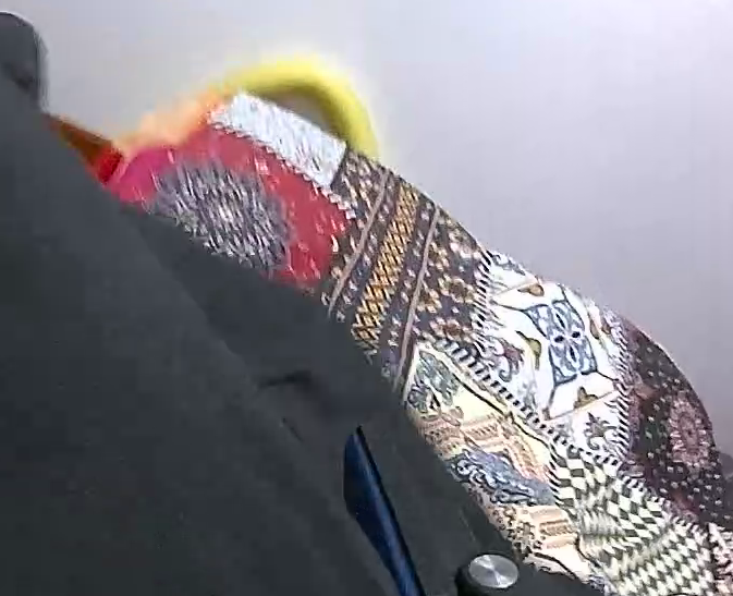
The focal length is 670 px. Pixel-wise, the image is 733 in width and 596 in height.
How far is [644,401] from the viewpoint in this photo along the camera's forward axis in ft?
2.285

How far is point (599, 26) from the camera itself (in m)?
1.233

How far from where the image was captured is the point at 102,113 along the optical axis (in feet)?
4.439

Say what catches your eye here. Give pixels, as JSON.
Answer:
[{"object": "black garment", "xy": [51, 446]}]

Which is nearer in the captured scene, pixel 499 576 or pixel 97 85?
pixel 499 576

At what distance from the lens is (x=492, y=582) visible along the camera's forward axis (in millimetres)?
80

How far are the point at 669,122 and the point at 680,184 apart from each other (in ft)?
0.489

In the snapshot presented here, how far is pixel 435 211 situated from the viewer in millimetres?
726

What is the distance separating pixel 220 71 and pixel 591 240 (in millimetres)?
898

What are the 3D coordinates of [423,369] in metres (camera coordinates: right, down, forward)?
(0.046, 0.057, 0.531)

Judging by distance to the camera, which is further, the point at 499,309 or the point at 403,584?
the point at 499,309

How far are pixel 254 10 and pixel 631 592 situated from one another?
1192 mm

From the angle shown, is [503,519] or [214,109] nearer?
[503,519]

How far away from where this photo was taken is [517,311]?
65.2 cm

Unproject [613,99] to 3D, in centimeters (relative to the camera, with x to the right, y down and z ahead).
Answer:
(53.8, -40.4, 130.8)

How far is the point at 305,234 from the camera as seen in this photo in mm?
542

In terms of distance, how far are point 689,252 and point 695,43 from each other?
48.7 centimetres

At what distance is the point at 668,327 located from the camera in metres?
1.583
